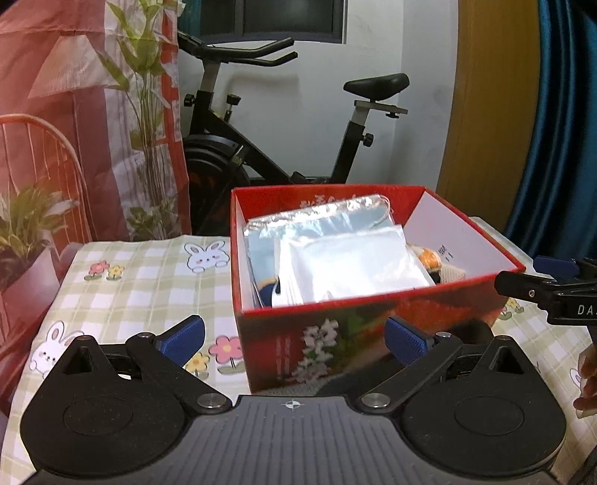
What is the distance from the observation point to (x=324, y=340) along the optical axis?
0.210 meters

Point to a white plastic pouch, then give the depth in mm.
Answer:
(351, 264), 261 mm

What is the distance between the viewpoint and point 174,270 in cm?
41.1

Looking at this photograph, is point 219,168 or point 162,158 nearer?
point 162,158

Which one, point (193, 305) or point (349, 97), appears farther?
point (349, 97)

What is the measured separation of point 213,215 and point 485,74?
1130 mm

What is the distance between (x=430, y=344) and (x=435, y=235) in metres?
0.329

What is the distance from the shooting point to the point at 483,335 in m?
0.244

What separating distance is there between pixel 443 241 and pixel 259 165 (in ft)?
2.735

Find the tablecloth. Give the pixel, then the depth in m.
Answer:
(149,276), 0.397 m

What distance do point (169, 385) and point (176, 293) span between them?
333 millimetres

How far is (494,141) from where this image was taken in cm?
62.4

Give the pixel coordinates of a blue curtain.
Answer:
(559, 130)

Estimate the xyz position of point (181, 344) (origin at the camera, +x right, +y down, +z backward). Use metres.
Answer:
(-0.049, 0.040, -0.110)

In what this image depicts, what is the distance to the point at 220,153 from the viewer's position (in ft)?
3.252

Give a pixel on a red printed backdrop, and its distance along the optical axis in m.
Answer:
[74, 111], 0.362 m

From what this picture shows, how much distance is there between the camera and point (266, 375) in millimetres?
226

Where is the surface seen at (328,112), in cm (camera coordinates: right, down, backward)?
(16.4, -64.6, -116.9)

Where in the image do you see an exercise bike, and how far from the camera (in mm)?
(247, 148), 1009 mm

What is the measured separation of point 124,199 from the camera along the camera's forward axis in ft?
1.986

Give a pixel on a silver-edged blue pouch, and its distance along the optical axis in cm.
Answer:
[320,223], 31.7 cm

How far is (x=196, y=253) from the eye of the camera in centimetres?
45.7

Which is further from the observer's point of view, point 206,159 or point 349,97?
point 349,97
